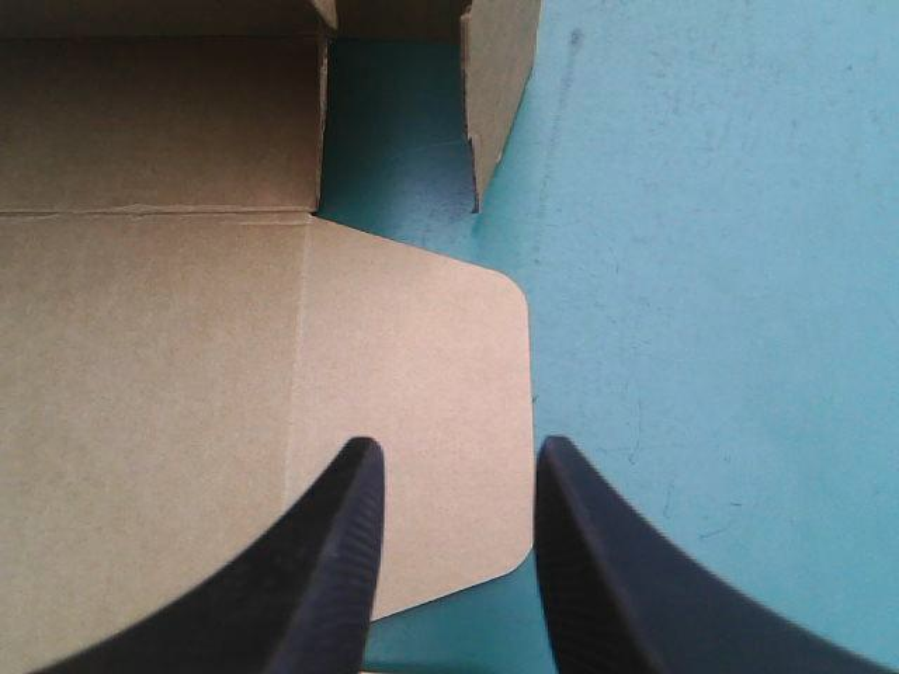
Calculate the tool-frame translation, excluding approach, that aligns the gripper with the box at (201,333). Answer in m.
left 0.108; down 0.045

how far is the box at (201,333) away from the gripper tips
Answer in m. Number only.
0.209

